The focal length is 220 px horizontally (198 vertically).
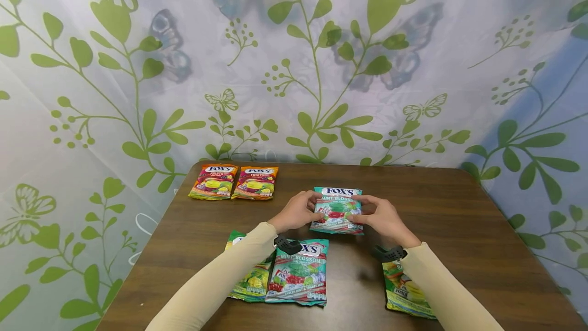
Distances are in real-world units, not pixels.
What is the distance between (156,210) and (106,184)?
207 millimetres

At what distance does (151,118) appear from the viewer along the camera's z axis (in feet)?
2.151

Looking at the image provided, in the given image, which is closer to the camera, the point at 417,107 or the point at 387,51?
the point at 387,51

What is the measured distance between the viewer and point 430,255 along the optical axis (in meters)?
0.402

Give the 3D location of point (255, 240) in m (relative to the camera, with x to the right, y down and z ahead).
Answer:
(-0.069, 0.166, 0.434)

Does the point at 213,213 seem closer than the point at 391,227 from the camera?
No

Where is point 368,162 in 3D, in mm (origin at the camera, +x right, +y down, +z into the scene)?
(284, -18, 784)

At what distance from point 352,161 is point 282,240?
17.88 inches

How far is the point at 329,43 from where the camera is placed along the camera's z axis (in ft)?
1.666

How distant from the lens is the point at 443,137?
0.695 m

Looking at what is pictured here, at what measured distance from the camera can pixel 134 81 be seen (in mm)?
567

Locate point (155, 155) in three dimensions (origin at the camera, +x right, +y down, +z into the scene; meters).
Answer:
(-0.439, -0.038, 0.702)

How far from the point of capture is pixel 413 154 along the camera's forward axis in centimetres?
76.8

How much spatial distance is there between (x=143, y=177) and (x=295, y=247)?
527mm

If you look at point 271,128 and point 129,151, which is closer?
point 129,151

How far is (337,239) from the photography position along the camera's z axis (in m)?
0.601

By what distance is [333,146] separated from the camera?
75.1cm

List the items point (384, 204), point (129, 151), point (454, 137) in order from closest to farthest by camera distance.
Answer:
point (384, 204) < point (129, 151) < point (454, 137)

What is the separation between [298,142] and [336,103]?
0.214 m

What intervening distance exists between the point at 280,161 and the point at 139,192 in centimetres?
48.5

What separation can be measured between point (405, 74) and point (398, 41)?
3.49 inches

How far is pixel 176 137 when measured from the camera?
0.749 metres

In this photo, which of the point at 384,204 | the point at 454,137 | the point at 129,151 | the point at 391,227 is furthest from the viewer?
the point at 454,137
